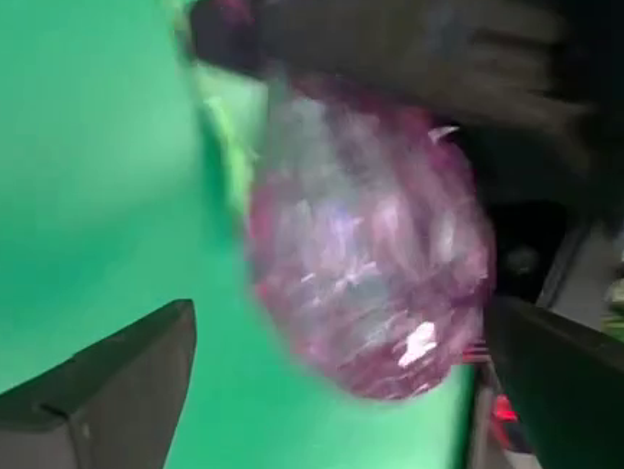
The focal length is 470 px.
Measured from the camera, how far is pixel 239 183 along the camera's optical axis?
1.114 feet

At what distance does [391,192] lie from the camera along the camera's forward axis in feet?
0.35

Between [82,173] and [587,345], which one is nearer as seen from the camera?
[587,345]

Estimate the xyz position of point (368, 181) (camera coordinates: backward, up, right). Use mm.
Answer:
(-105, 12, 12)

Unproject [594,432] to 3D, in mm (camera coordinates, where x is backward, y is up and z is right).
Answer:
(-75, -31, 44)

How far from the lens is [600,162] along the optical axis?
0.305 feet

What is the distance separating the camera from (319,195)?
0.346 ft

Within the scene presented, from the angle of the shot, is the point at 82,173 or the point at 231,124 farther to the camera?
the point at 231,124

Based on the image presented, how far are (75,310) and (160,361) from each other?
17.3cm

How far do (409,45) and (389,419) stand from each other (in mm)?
439

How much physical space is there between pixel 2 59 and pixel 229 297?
0.19 metres

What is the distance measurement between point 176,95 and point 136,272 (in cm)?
12.2

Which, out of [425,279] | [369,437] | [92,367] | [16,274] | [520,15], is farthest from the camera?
[369,437]

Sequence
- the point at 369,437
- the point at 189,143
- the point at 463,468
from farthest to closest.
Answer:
1. the point at 463,468
2. the point at 369,437
3. the point at 189,143

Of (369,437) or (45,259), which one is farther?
(369,437)

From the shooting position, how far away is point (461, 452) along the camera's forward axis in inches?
23.24

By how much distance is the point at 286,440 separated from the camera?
1.113 ft

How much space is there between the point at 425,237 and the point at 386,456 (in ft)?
1.31

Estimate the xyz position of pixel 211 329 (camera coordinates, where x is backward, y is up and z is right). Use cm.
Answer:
(-30.0, -6.1, -6.5)

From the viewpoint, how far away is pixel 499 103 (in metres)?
0.09

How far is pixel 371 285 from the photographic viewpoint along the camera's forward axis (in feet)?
0.37

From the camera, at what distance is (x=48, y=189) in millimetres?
229

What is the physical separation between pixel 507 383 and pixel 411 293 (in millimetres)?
29
